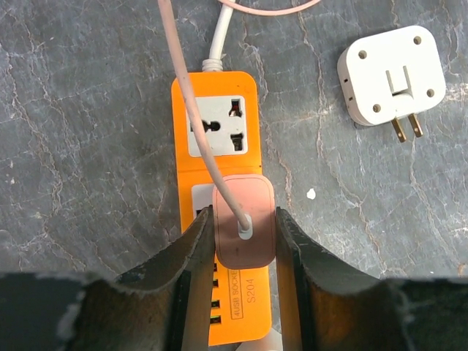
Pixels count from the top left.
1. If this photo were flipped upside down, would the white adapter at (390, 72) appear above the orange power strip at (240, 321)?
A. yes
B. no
B.
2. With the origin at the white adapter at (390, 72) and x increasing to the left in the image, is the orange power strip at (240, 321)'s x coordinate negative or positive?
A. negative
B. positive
B.
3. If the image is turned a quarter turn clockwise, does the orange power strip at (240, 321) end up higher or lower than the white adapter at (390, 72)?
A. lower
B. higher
B.
